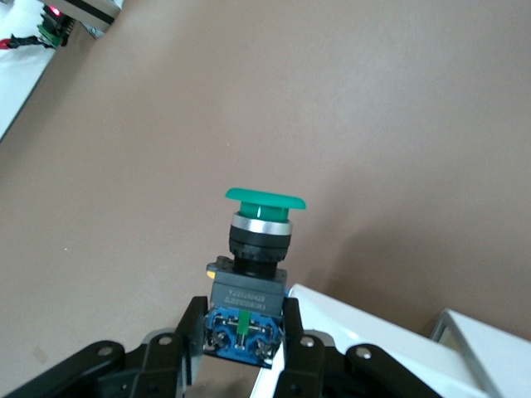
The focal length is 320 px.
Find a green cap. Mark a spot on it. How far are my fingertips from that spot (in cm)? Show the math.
Where the fingertips would meet: pixel (246, 317), depth ≈ 16.4 cm
Green cap: pixel (266, 206), depth ≈ 14.6 cm
Forward = object depth - fingertip depth = 14.6 - 16.4 = -1.8 cm
Right of the fingertips ≈ 1.0 cm
Down from the fingertips ≈ -5.7 cm
Distance = √(forward² + right² + down²) = √((-1.8)² + 1.0² + (-5.7)²) = 6.1 cm
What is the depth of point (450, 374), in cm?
26.5
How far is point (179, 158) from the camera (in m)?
0.437
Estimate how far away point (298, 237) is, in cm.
41.2
